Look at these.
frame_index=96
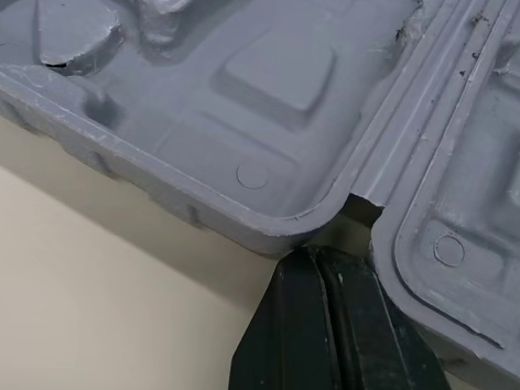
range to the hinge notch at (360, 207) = 9.1 cm
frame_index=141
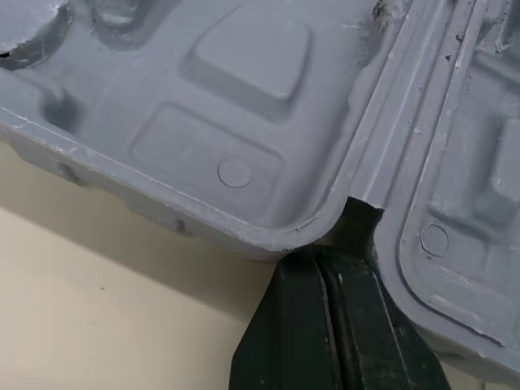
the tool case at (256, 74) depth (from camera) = 10.9 cm
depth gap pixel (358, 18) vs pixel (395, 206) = 3.7 cm
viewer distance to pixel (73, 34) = 10.2 cm
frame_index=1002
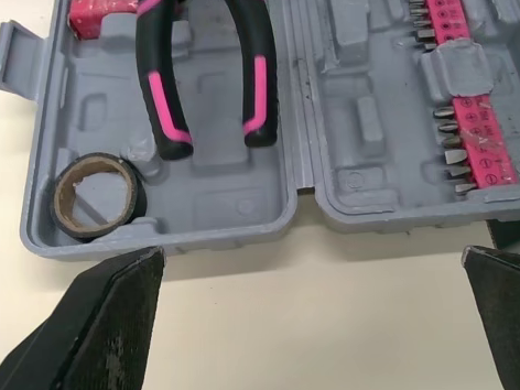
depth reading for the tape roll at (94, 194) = 20.0 cm
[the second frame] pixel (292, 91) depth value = 10.9 cm
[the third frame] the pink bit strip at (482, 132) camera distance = 18.7 cm
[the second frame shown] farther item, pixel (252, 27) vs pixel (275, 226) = Pixel (252, 27)
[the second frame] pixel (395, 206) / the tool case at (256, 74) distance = 4.8 cm
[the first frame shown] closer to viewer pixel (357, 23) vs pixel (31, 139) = Pixel (31, 139)
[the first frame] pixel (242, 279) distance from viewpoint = 9.9 cm
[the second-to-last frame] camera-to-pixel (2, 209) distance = 9.3 cm
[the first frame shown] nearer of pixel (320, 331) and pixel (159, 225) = Pixel (320, 331)
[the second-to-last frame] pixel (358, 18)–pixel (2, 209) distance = 10.2 cm
